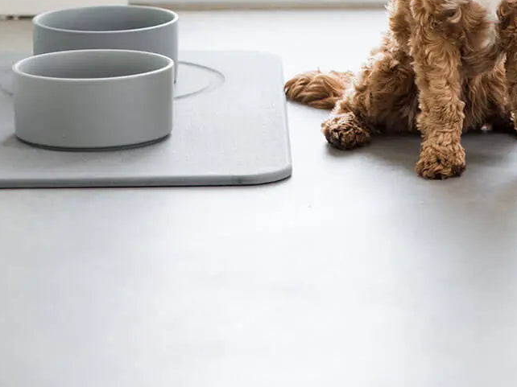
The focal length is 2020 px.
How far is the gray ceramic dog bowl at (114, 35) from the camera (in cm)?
231.4
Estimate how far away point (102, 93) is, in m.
2.04
